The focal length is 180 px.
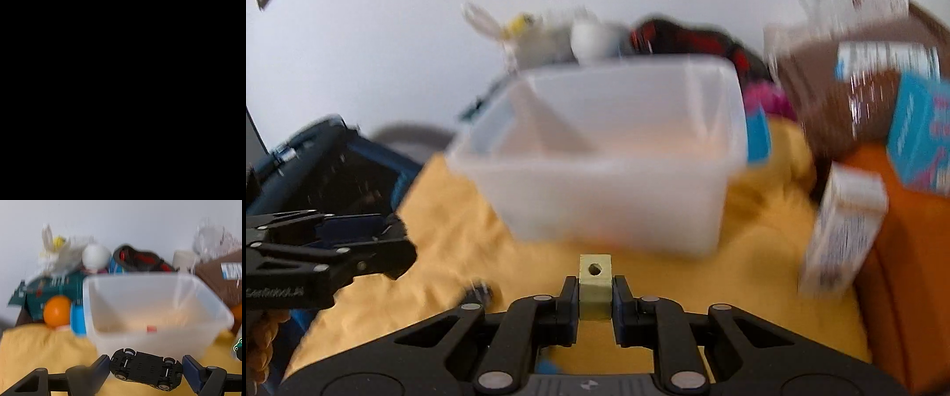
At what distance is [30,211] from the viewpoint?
509 millimetres

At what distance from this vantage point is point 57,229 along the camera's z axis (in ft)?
1.861

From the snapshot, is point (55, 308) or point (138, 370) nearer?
point (138, 370)

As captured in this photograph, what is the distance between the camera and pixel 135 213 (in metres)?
0.595

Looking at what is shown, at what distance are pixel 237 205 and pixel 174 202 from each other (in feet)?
1.121

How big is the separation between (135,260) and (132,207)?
20.2 centimetres

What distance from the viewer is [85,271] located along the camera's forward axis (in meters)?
0.577

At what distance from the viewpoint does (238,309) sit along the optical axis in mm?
429

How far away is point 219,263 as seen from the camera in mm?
524

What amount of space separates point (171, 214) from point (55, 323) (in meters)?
0.560

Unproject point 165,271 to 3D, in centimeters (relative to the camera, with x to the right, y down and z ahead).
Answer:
(16.3, -10.3, 65.2)

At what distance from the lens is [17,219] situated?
506 mm

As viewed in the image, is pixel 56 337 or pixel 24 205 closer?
pixel 56 337

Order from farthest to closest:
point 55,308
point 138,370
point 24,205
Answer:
point 24,205
point 55,308
point 138,370

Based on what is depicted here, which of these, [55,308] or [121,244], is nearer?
[55,308]

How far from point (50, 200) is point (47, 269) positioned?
0.252m

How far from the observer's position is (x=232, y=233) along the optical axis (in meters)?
0.697

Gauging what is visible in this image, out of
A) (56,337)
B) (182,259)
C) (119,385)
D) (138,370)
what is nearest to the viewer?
(138,370)

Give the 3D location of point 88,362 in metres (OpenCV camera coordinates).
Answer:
(-0.069, 0.129, 0.345)

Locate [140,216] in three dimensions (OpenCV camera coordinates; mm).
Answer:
(64, -301, 606)

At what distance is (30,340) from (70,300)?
169mm

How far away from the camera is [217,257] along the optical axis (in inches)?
21.99

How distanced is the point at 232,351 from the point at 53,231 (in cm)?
66.4
